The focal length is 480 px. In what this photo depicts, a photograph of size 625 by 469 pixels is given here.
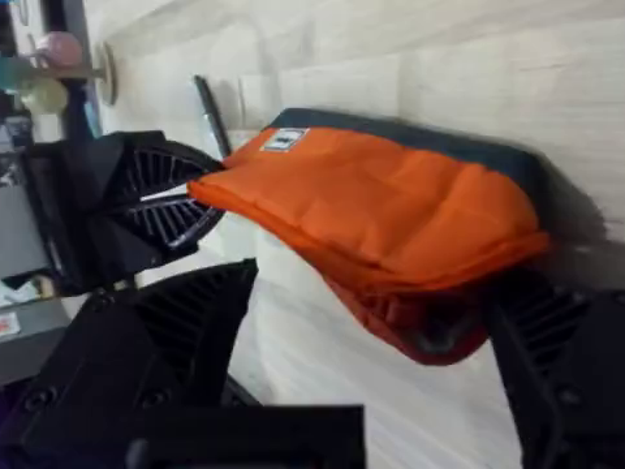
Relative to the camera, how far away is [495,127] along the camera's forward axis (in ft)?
0.724

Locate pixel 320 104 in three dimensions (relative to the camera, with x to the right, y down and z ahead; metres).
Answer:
(0.006, -0.091, 0.334)

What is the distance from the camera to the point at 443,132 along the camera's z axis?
0.246m

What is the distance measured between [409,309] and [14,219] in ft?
0.872

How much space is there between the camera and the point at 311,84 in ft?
1.112

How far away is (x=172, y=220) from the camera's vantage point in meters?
0.318

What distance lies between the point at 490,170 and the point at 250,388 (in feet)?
1.367

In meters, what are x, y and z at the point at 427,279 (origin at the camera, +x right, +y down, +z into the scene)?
(0.044, 0.017, 0.179)

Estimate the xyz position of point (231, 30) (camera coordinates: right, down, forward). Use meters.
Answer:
(-0.071, -0.180, 0.427)

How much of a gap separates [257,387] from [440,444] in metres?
0.272

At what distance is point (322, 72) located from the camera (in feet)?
1.075

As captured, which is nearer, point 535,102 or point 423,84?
point 535,102

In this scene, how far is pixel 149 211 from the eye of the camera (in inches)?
12.59

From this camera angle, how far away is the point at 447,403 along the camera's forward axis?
0.926 feet

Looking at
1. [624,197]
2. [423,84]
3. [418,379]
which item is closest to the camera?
[624,197]

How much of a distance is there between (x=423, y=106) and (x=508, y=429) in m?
0.180

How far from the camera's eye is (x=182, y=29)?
20.38 inches

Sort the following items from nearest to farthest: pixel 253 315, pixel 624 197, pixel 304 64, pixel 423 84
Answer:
pixel 624 197 → pixel 423 84 → pixel 304 64 → pixel 253 315

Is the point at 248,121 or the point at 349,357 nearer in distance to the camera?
the point at 349,357

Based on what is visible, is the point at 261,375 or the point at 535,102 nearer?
the point at 535,102

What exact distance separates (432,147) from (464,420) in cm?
16.0

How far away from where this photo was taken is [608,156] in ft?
0.589

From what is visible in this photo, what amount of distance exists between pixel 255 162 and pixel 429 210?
0.394 feet
